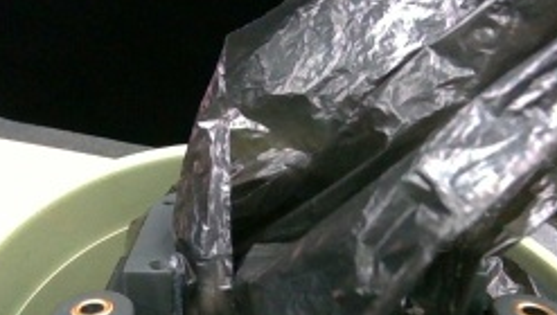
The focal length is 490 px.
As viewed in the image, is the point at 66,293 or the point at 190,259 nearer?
the point at 190,259

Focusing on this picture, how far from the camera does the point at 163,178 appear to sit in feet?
0.695

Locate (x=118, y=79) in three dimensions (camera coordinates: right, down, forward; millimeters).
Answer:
(-472, -228, 1427)

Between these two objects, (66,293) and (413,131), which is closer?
(413,131)

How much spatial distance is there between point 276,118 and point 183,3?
4.290 feet

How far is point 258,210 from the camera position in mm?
81

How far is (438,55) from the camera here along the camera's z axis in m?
0.077

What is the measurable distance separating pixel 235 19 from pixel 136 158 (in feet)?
3.820

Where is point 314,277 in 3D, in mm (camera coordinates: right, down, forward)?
(5, 17, 68)

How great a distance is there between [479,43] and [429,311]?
0.040 m

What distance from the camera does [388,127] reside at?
0.074 metres

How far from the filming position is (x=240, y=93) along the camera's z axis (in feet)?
0.280

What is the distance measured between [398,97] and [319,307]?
0.108 ft

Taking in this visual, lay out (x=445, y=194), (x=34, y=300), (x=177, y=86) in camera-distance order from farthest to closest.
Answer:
(x=177, y=86), (x=34, y=300), (x=445, y=194)

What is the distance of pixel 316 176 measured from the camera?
7.9 centimetres

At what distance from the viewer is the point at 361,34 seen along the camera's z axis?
3.24 inches

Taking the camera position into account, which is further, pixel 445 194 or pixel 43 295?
pixel 43 295

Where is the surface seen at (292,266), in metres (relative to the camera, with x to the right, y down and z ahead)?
(0.002, 0.016, 0.070)

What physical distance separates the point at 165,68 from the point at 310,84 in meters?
1.376

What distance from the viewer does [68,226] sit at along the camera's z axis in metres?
0.181

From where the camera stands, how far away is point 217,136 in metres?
0.084

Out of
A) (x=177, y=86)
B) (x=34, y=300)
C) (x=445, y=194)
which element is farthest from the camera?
(x=177, y=86)
